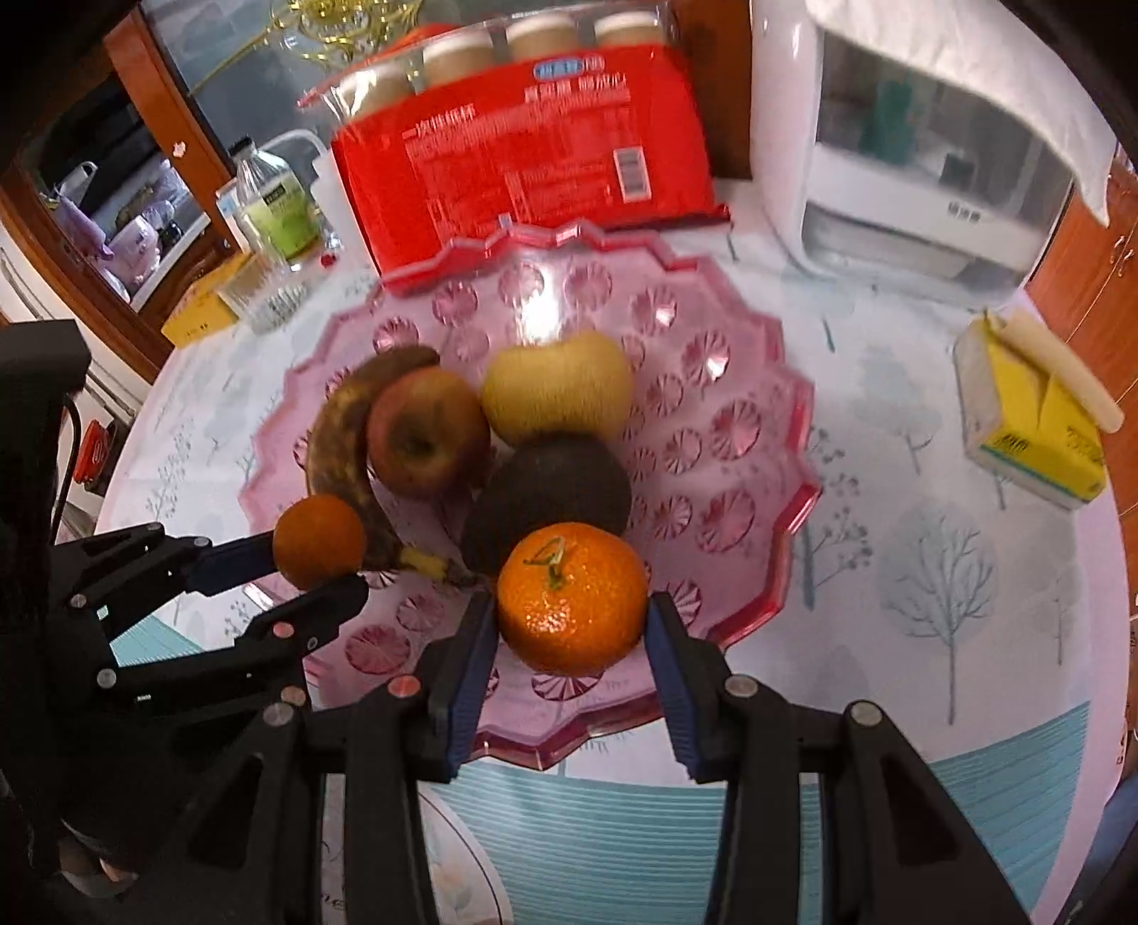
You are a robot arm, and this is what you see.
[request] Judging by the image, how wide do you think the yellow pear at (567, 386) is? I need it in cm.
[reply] 4.0
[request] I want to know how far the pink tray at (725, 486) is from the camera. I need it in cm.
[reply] 17.4
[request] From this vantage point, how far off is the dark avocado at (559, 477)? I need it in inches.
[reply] 6.7
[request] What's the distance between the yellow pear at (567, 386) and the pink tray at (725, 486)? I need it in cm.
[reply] 7.9
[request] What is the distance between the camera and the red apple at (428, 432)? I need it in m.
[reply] 0.189
